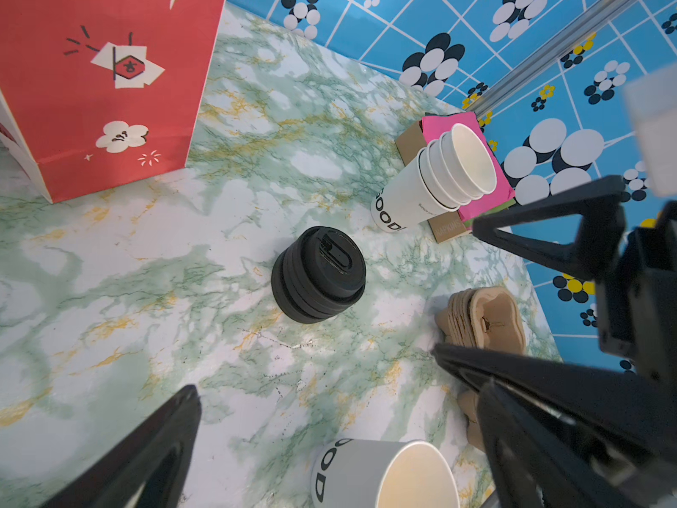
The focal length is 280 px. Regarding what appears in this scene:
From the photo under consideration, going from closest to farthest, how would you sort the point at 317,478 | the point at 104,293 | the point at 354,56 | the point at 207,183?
1. the point at 104,293
2. the point at 317,478
3. the point at 207,183
4. the point at 354,56

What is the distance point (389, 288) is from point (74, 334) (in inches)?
13.27

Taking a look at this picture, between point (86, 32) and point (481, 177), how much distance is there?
35.0 cm

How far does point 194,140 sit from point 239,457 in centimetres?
30.0

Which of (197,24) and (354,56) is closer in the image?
(197,24)

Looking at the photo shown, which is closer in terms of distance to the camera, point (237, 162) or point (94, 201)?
point (94, 201)

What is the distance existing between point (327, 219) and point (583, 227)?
0.273 m

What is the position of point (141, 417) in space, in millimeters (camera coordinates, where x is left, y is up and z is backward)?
(153, -117, -227)

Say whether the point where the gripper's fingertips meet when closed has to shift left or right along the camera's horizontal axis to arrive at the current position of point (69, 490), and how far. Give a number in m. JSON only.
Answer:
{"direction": "left", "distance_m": 0.051}

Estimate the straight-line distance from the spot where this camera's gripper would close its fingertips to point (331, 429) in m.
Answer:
0.248

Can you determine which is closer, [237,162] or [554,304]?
[237,162]

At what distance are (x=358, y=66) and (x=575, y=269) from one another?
51.8 cm

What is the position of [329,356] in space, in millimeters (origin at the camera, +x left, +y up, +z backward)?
(9, -108, -334)

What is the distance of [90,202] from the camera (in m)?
0.245

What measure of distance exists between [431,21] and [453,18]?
0.046 metres

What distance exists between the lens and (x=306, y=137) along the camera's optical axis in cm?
41.1

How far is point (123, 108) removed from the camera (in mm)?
192

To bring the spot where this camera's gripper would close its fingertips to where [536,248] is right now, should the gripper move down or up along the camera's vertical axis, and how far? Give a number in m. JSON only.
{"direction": "up", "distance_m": 0.048}

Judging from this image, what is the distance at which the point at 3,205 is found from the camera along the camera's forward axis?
21.4cm

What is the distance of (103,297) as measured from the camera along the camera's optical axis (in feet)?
0.765

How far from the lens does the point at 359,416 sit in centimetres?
33.3

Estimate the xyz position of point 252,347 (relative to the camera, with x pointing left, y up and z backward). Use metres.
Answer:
(0.085, -0.086, -0.289)

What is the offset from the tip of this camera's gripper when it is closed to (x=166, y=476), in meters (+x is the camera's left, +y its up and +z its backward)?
(0.047, -0.013, 0.014)

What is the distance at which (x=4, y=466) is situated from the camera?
18.6cm

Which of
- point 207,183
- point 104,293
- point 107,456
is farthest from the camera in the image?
point 207,183

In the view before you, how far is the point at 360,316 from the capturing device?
0.374 metres

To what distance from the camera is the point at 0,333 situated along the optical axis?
0.649ft
